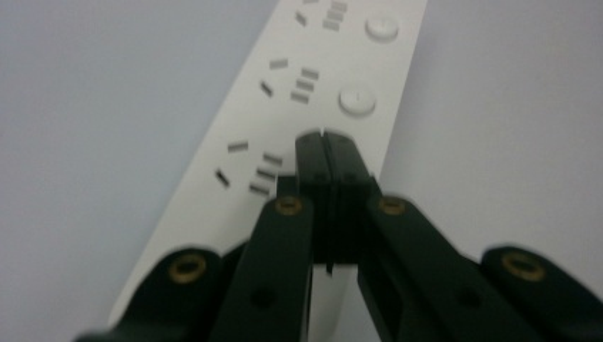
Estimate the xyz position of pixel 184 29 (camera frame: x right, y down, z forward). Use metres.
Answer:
(-0.070, -0.085, 0.185)

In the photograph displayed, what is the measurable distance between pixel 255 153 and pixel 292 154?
0.047ft

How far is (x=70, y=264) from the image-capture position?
0.432 feet

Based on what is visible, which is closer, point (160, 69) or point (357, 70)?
point (357, 70)

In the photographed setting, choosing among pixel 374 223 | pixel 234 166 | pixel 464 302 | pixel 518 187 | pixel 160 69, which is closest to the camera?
pixel 464 302

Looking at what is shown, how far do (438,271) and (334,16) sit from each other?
0.13m

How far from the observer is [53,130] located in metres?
0.16

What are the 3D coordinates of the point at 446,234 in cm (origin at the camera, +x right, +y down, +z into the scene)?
(6.4, 2.8, 13.6)

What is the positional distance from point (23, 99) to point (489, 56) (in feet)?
0.85

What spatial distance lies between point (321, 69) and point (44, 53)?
16.6cm

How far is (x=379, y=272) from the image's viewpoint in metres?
0.07

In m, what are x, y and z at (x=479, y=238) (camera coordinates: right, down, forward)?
(0.078, 0.030, 0.135)

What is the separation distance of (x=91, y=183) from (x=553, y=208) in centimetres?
21.5

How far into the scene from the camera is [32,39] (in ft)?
0.60

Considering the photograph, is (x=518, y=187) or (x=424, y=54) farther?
(x=424, y=54)

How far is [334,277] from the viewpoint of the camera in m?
0.09

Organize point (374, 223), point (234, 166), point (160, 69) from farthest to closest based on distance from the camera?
point (160, 69) > point (234, 166) > point (374, 223)

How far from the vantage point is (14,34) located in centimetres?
18.5

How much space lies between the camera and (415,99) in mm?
164

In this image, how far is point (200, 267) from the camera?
0.06 meters

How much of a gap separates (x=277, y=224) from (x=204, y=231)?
0.05 metres

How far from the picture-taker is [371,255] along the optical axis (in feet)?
0.24
